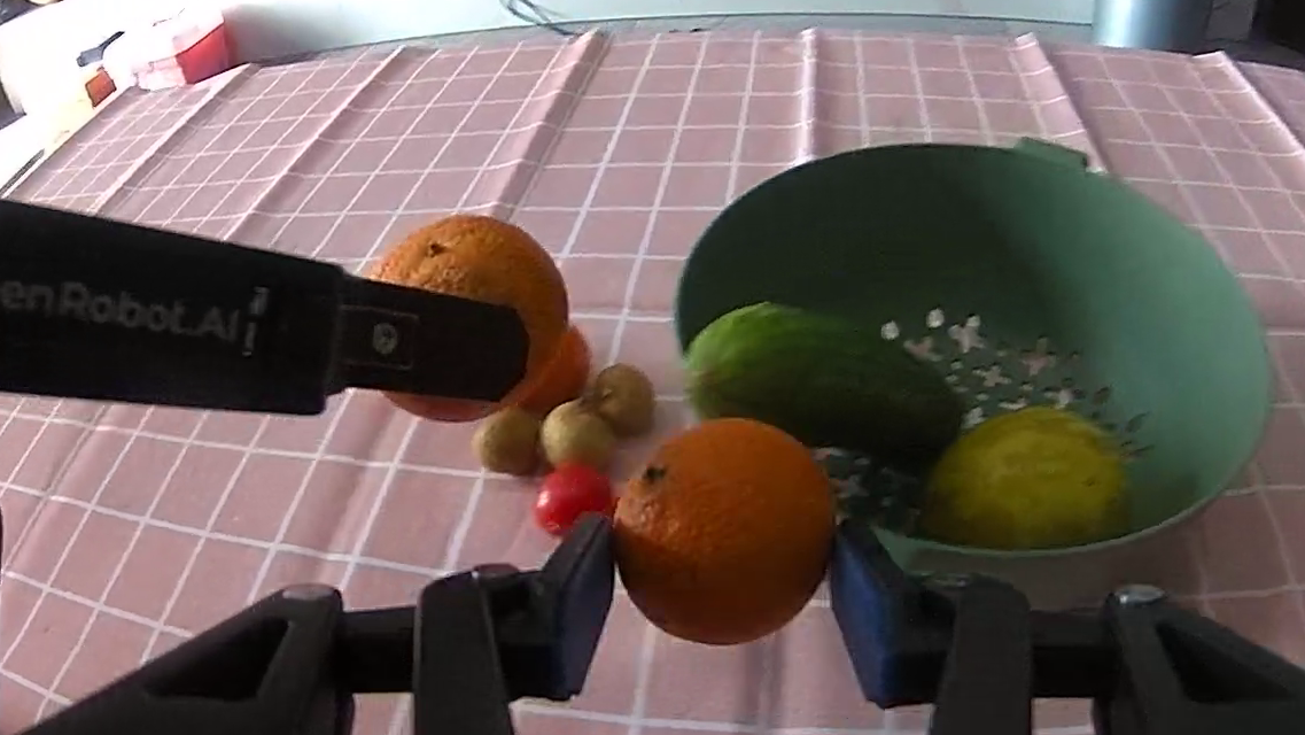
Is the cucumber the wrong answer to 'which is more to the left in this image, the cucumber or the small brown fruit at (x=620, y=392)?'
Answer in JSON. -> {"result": "yes"}
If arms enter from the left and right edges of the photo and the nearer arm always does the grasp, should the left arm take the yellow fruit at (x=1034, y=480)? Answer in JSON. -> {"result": "no"}
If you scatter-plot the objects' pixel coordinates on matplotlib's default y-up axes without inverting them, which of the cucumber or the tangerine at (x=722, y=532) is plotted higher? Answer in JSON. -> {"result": "the tangerine"}
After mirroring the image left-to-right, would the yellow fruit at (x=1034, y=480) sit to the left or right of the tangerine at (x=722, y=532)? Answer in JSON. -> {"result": "left"}
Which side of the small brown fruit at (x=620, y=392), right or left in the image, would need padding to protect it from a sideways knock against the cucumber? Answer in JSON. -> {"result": "right"}
